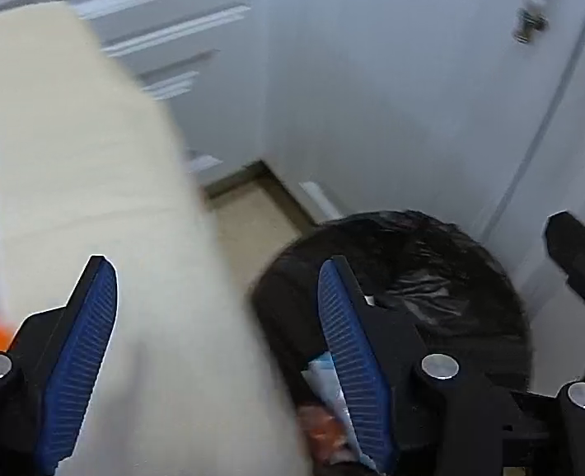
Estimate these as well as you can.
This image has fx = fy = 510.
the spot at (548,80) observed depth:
36cm.
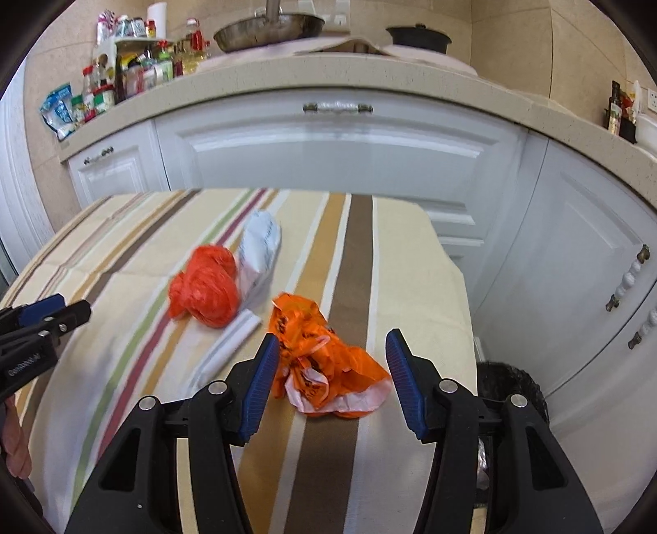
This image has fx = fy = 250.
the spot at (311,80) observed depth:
33cm.
